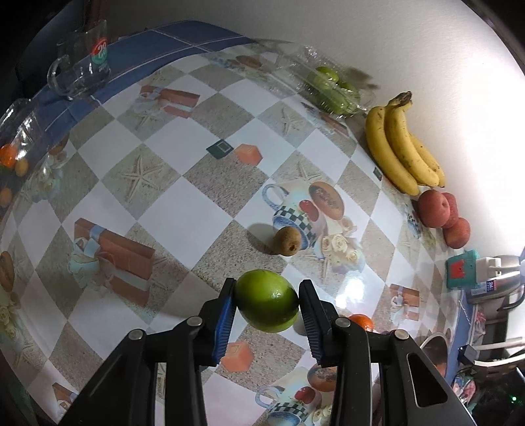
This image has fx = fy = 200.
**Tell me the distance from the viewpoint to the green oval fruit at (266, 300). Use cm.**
Roughly 10 cm.

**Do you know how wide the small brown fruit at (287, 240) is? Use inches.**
Probably around 1 in.

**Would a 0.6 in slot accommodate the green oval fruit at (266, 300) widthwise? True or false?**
false

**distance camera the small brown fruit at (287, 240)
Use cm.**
It's 17 cm away.

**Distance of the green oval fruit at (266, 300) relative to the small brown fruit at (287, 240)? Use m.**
Best guess: 0.08 m.

